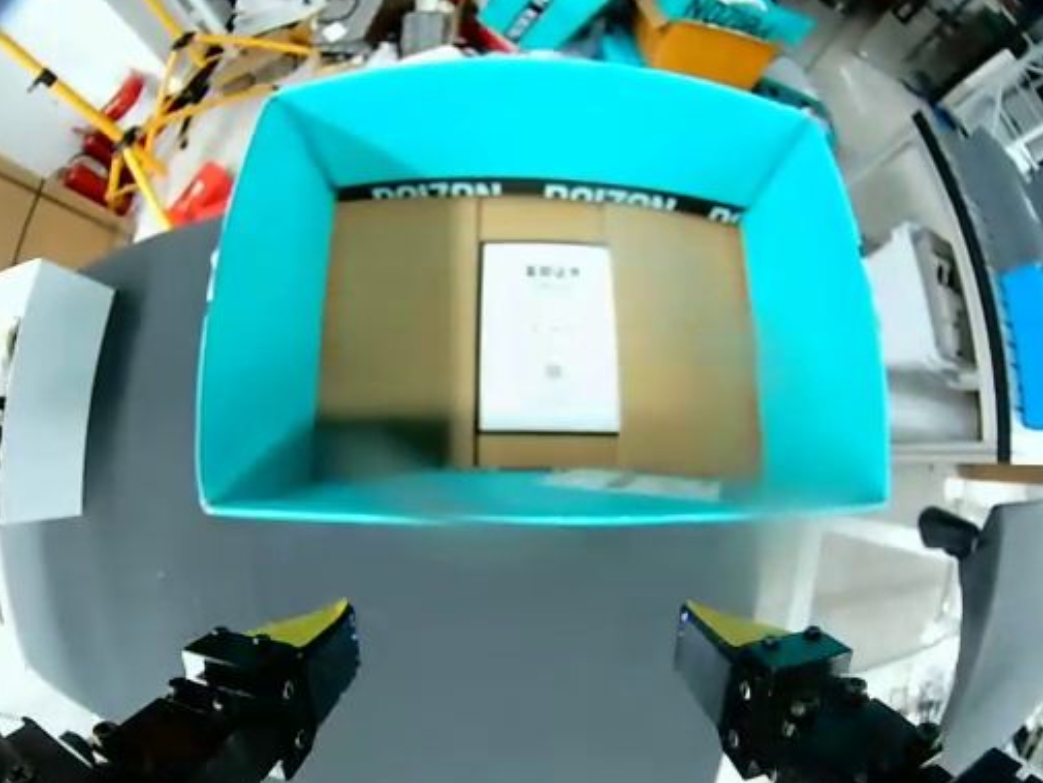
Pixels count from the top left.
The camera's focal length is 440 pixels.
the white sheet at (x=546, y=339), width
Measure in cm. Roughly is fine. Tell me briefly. 11 cm wide.
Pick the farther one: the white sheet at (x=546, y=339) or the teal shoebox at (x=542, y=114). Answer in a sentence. That's the white sheet.
